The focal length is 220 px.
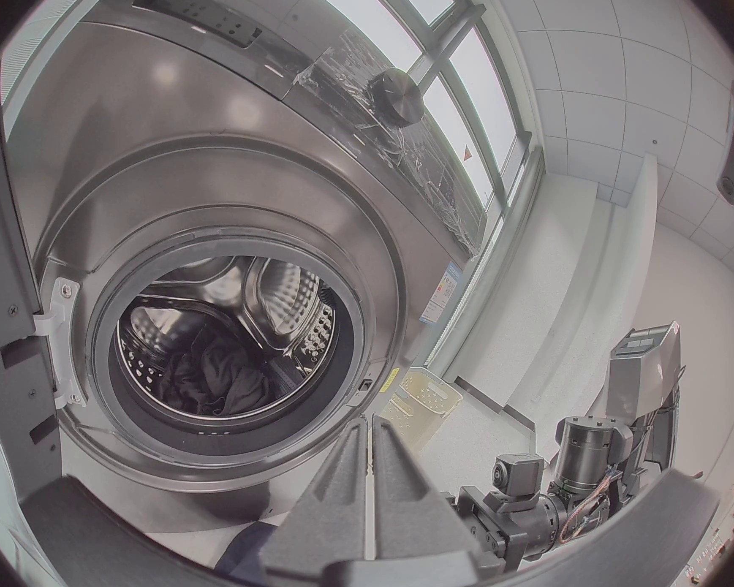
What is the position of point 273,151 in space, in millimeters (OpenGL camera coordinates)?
(-73, 112, -147)

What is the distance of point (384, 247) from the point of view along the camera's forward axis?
256mm

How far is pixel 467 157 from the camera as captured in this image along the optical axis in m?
1.461

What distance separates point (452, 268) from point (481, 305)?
6.278 ft

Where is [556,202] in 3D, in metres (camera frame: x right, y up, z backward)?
(2.084, 1.025, -1.857)

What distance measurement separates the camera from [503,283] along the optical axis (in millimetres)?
2077

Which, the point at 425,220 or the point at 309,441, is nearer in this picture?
the point at 425,220

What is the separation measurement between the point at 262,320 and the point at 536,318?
2366 millimetres

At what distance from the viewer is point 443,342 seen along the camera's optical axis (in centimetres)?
209.5

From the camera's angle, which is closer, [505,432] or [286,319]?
[286,319]

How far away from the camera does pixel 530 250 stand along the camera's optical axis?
197.2 cm

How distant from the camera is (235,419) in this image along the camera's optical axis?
29.1 centimetres

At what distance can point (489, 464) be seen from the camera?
974mm

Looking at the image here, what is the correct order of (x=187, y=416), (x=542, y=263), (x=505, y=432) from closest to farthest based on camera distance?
(x=187, y=416)
(x=505, y=432)
(x=542, y=263)

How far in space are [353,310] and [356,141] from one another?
7.10 inches

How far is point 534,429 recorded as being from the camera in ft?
5.186

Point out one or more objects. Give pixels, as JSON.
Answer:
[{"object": "control knob", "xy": [394, 98]}]

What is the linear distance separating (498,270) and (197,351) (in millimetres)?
2314
